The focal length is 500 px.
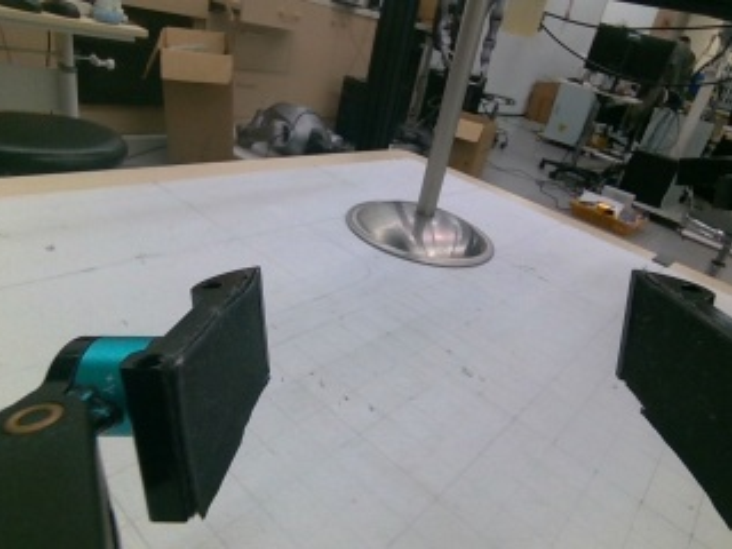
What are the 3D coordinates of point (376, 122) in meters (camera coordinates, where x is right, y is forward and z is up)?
(0.034, 1.530, 0.470)

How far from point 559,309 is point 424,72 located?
3316 millimetres

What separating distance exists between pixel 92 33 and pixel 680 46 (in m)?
3.095

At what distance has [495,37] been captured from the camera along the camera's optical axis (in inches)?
135.35

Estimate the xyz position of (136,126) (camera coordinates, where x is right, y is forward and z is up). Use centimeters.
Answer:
(-101.8, 224.8, 65.7)

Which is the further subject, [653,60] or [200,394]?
[653,60]

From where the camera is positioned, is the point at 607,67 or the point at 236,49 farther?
the point at 607,67

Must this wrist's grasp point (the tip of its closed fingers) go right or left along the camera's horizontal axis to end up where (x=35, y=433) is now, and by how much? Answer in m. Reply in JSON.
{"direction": "left", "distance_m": 0.055}

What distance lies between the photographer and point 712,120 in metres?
2.955

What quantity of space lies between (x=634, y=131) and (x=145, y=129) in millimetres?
2977

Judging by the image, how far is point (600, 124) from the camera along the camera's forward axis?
3510mm

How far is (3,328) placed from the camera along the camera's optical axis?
261 millimetres

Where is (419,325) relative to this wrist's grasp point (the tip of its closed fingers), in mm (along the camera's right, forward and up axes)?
(20, 228, -29)

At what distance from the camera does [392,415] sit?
0.842 ft

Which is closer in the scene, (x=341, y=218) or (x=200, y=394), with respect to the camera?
(x=200, y=394)

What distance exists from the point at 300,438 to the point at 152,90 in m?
2.355

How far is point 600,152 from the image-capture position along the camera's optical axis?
350.4 cm

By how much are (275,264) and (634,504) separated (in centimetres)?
27.3

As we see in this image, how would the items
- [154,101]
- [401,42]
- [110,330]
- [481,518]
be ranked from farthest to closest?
[154,101]
[401,42]
[110,330]
[481,518]

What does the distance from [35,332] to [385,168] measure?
502 millimetres

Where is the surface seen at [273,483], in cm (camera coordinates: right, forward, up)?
(-3.8, 20.7, -8.7)

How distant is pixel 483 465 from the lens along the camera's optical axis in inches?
9.32

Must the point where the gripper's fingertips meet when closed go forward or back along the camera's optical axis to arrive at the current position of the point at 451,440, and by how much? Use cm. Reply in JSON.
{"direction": "forward", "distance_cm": 13.6}

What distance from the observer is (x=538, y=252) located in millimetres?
514

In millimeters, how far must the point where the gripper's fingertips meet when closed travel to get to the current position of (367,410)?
158

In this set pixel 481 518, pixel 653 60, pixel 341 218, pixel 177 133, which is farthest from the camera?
pixel 653 60

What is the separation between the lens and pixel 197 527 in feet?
0.609
